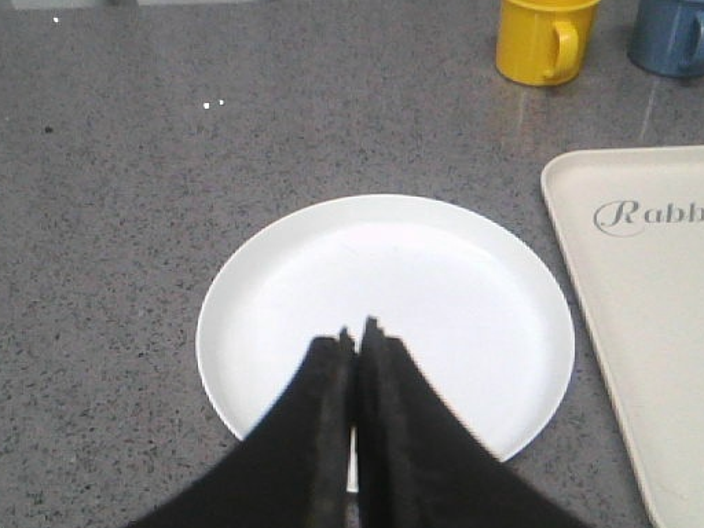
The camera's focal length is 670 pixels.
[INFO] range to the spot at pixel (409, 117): 49.9 cm
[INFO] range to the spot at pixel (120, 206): 44.1 cm
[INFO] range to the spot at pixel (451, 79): 53.5 cm
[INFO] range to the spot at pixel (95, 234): 42.2 cm
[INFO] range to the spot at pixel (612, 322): 35.4 cm
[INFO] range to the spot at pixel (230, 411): 31.4 cm
